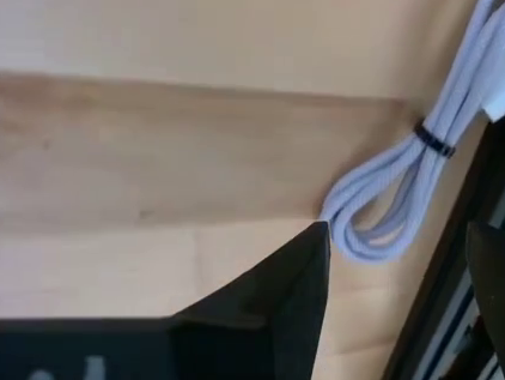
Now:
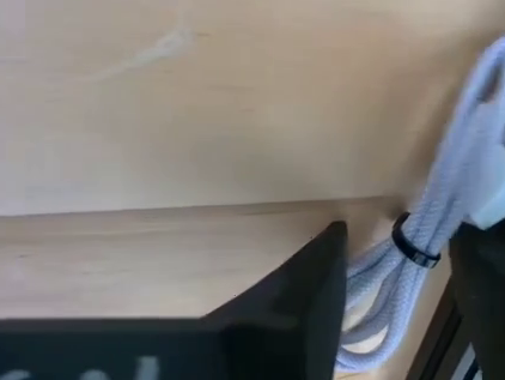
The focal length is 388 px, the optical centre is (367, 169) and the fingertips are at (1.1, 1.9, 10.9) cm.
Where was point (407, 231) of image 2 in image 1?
[428, 121]
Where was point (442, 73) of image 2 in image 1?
out of view
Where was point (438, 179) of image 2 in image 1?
[457, 75]
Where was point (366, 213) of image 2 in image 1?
[389, 120]
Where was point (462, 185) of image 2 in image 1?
[478, 78]
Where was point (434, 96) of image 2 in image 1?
[453, 9]
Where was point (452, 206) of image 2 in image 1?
[469, 98]
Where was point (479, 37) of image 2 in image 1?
out of view
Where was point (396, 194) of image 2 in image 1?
[418, 99]
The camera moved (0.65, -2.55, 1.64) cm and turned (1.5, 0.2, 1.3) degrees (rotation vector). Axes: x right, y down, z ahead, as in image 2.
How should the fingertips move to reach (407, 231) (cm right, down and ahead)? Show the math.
In image 1: (428, 121)
Lens distortion: small
Corrected for the turn = (428, 121) rotated by (-1.5, -0.2, -1.3) degrees = (425, 130)
Shift in y = 130 − 231 = -101 px
Pixels from centre = 130 − 169 = -39 px
Depth = (focal length × move down − pixels from centre × move ahead) ÷ shift = (388 × (-2.55) − (-39) × 1.64) ÷ (-101) = (-989.4 − (-63.96)) ÷ (-101) = -925.44 ÷ (-101) = 9.2 cm
Right of the camera = (x − centre x) × depth ÷ focal length = (407 − 367) × 9.2 ÷ 388 = 0.9 cm
Down from the camera = (y − centre y) × depth ÷ focal length = (231 − 169) × 9.2 ÷ 388 = 1.5 cm
From the fingertips = (right, down, depth) − fingertips = (0.9, 1.5, 9.2) − (1.1, 1.9, 10.9) = (-0.2, -0.4, -1.7) cm
Would the fingertips close on that exact spot? yes
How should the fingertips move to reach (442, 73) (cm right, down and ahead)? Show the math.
In image 1: out of view, so can't triangulate
Depth by eye ≈ 9.3 cm
Right of the camera = (x − centre x) × depth ÷ focal length = (442 − 367) × 9.3 ÷ 388 = 1.8 cm
Down from the camera = (y − centre y) × depth ÷ focal length = (73 − 169) × 9.3 ÷ 388 = -2.3 cm
From the fingertips = (right, down, depth) − fingertips = (1.8, -2.3, 9.3) − (1.1, 1.9, 10.9) = (0.7, -4.2, -1.6) cm
Would the fingertips close on that exact spot? no
